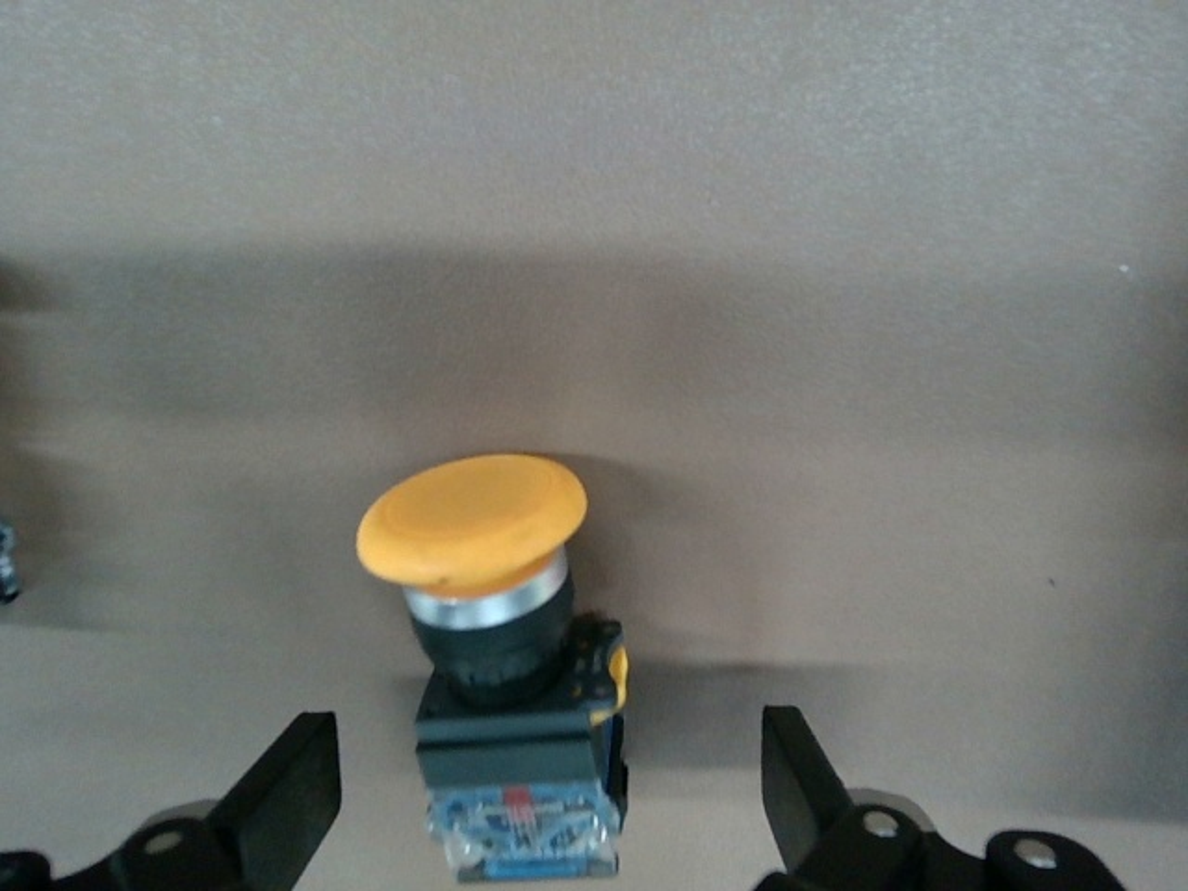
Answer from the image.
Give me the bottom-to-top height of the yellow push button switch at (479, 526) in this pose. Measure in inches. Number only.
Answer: 1.2
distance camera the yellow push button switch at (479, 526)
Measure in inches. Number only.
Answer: 4.6
